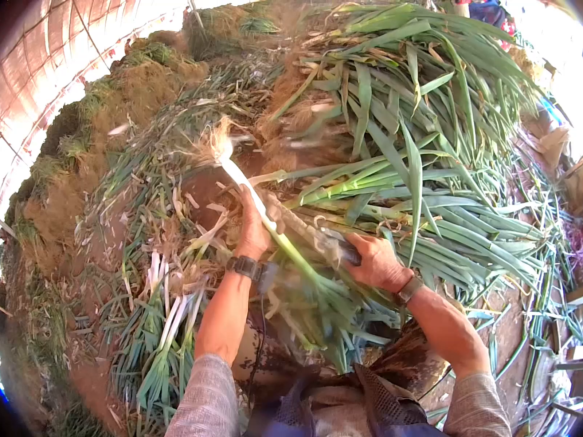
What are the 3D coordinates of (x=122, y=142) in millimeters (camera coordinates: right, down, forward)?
(-1554, -696, 1534)

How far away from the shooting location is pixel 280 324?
2.711ft

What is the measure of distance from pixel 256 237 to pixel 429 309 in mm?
353

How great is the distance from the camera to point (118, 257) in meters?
1.156

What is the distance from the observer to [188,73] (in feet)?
6.174

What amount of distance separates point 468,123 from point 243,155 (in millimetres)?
1168

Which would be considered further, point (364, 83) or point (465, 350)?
point (364, 83)

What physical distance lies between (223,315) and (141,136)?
217.5 centimetres

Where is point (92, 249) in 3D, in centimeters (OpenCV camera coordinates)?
(-158.8, 23.7, 124.0)

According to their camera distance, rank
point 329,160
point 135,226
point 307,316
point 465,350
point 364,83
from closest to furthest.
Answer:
point 465,350
point 364,83
point 329,160
point 307,316
point 135,226

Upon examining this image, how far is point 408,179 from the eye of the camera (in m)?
0.474

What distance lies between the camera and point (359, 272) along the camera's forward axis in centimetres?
40.3

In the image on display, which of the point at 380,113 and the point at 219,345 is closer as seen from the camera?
the point at 219,345

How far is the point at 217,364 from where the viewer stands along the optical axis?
0.280 meters

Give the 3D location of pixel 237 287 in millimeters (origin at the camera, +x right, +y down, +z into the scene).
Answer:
(-102, 130, 401)

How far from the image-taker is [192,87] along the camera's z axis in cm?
192.7

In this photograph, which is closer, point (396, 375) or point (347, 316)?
point (396, 375)

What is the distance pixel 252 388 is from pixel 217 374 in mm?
193

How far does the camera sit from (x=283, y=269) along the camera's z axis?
0.910 m

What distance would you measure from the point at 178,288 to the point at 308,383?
71.8cm

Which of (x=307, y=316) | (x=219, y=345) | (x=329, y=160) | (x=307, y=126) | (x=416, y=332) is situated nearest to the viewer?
(x=219, y=345)

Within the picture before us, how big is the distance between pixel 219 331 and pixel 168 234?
891 mm

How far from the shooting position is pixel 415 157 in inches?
18.00
